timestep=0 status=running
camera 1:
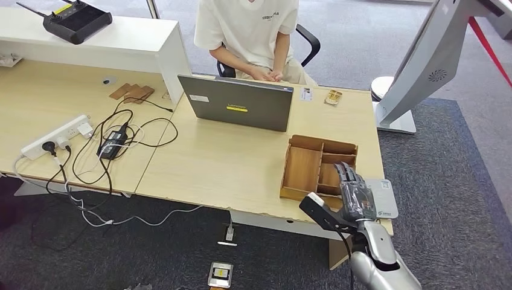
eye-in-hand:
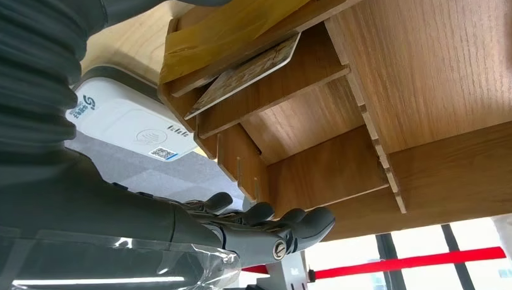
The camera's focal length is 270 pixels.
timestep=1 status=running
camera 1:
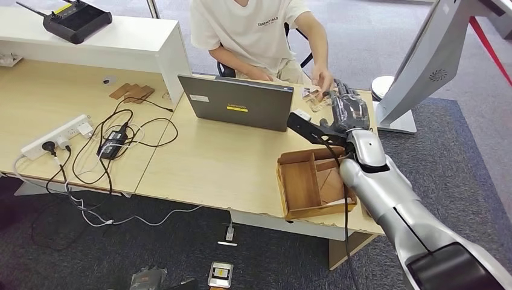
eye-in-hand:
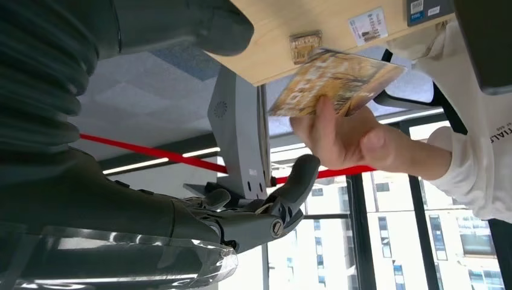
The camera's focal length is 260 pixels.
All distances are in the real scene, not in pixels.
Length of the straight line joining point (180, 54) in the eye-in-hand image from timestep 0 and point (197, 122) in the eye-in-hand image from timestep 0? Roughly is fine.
4 cm
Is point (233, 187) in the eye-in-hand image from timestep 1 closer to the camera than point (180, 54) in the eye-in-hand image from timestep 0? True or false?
False
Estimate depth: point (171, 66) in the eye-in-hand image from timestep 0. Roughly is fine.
16 cm
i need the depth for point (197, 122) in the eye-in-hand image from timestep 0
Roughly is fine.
18 cm
